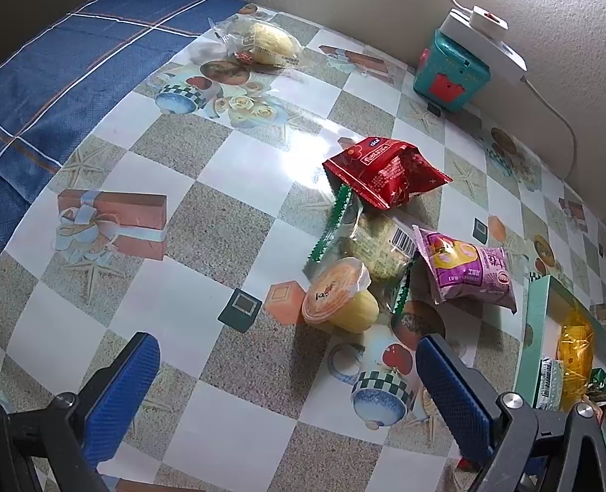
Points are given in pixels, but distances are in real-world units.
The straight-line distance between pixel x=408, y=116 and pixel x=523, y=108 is 0.228 metres.
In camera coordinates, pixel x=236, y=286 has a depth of 0.191 metres.
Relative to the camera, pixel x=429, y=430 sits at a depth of 0.184 metres.
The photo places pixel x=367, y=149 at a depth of 0.234 metres.
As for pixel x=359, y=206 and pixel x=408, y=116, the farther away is pixel x=408, y=116.
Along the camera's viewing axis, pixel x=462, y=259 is 0.205 metres out.
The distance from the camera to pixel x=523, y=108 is 0.342 metres.
